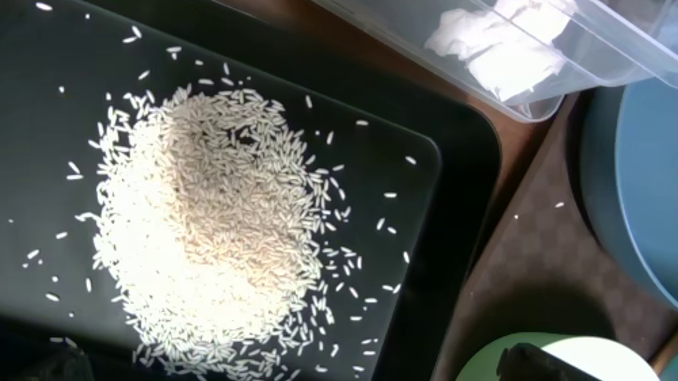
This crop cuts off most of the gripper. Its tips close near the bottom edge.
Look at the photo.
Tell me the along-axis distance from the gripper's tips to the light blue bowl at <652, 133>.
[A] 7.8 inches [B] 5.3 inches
A
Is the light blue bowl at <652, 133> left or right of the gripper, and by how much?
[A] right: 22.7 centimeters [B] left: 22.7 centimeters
A
